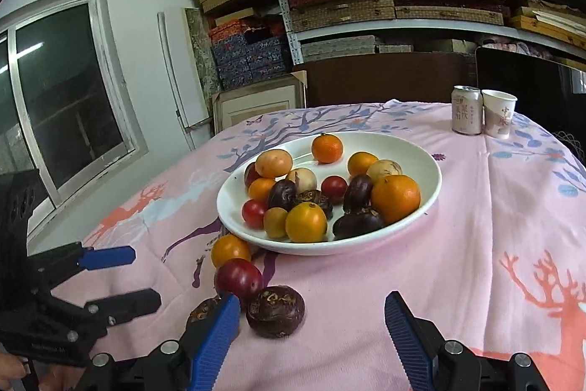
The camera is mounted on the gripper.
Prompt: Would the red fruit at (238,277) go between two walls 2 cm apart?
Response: no

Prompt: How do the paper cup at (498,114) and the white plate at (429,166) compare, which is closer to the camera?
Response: the white plate

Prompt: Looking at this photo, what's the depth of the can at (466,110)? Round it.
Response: 38 cm

